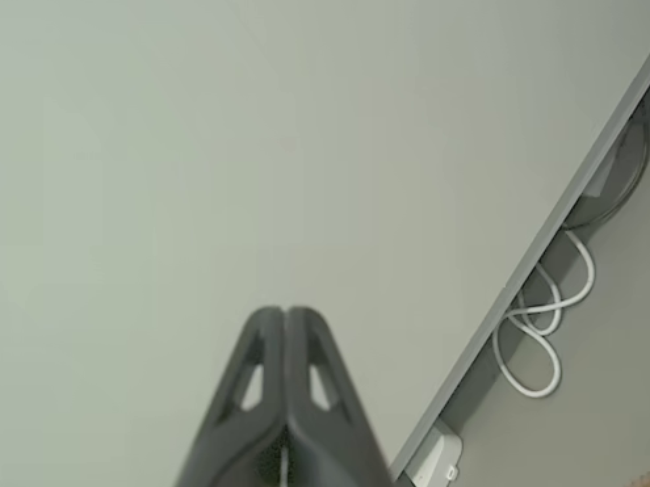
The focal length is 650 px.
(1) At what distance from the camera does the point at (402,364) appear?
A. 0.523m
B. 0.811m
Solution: B.
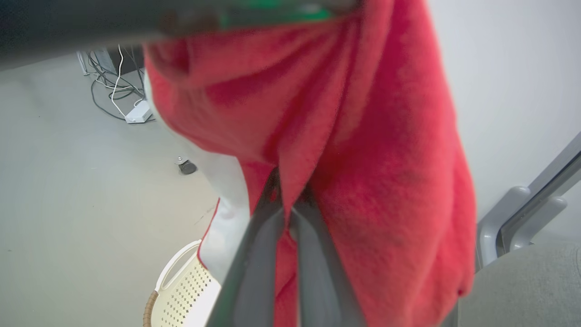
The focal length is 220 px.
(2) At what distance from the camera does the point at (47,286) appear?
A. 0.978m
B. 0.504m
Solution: B.
